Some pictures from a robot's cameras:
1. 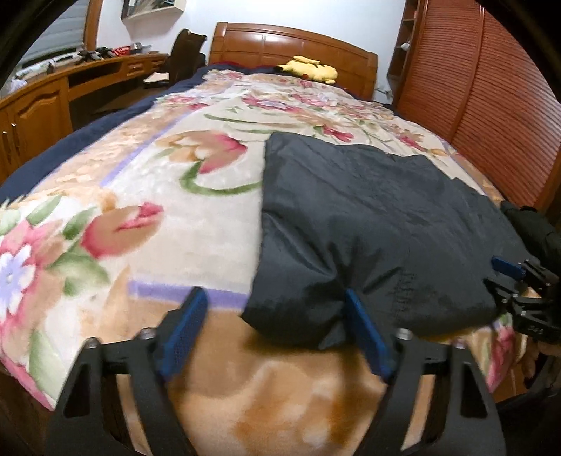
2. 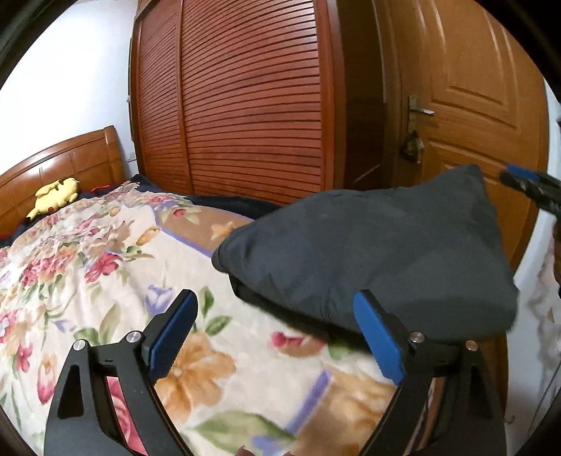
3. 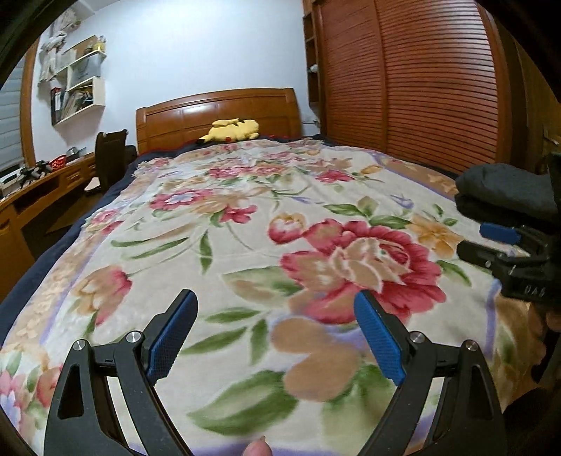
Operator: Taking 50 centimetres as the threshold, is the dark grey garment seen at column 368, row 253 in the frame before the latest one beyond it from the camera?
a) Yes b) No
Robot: b) No
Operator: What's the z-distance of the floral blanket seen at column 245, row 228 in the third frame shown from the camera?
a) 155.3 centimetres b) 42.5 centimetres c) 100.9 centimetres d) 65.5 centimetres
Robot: b) 42.5 centimetres
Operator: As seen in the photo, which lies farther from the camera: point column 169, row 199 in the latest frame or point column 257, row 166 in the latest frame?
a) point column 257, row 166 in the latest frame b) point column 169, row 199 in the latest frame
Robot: a) point column 257, row 166 in the latest frame
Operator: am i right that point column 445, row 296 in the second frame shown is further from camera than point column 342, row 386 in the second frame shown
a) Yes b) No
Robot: b) No
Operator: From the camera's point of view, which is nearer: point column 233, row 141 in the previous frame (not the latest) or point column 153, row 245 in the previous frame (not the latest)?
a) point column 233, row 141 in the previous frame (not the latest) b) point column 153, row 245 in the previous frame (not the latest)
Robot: b) point column 153, row 245 in the previous frame (not the latest)
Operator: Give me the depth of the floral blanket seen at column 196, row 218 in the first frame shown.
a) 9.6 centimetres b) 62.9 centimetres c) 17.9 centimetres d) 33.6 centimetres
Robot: c) 17.9 centimetres
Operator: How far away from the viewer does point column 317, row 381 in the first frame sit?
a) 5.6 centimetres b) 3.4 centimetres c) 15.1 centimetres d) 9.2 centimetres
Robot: d) 9.2 centimetres
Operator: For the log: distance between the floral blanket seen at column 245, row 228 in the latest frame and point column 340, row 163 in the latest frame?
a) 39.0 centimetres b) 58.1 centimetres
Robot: b) 58.1 centimetres
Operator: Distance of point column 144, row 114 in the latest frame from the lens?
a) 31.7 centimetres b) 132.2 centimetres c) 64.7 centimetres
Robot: b) 132.2 centimetres
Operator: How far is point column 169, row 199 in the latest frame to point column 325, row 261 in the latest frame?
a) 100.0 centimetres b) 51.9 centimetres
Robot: b) 51.9 centimetres
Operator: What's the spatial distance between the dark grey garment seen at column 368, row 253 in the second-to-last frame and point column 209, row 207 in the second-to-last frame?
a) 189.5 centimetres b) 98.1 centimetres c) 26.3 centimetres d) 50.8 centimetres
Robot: d) 50.8 centimetres
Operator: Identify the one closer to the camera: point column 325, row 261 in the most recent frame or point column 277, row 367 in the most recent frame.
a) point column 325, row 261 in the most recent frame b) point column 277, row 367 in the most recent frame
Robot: b) point column 277, row 367 in the most recent frame
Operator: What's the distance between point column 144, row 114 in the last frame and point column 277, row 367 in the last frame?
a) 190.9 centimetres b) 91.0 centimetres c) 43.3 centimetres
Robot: a) 190.9 centimetres
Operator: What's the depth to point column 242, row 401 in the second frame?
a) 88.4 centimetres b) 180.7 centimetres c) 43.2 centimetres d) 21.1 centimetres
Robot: d) 21.1 centimetres
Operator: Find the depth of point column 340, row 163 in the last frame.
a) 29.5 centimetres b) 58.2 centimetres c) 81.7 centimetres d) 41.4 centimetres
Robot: c) 81.7 centimetres
